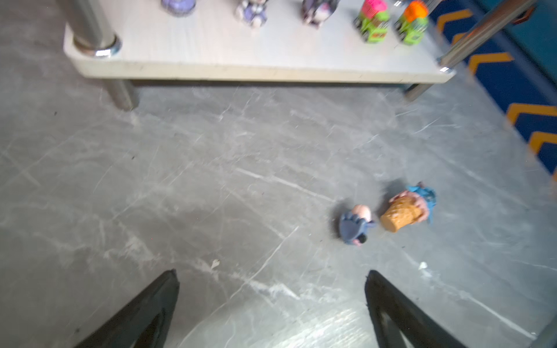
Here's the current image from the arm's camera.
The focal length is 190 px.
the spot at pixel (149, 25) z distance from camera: 18 cm
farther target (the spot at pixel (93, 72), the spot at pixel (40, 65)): the spot at pixel (40, 65)
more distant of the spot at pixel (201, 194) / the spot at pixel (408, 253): the spot at pixel (408, 253)
